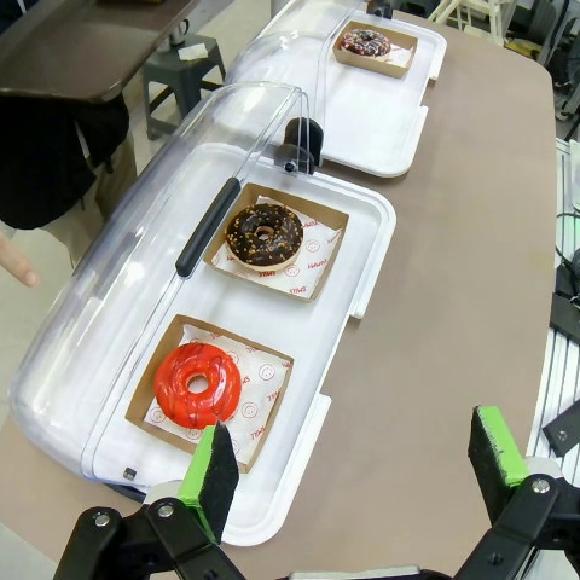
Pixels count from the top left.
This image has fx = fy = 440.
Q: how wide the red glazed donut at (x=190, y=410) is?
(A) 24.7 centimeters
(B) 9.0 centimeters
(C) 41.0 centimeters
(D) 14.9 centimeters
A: (B) 9.0 centimeters
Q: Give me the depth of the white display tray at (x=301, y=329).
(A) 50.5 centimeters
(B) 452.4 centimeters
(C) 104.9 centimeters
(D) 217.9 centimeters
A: (A) 50.5 centimeters
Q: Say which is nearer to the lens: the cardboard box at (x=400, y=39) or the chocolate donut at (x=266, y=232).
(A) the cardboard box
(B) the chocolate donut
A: (B) the chocolate donut
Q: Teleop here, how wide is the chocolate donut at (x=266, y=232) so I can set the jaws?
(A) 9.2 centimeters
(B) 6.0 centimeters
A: (A) 9.2 centimeters
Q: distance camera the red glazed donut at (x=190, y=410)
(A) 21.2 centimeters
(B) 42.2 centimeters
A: (B) 42.2 centimeters
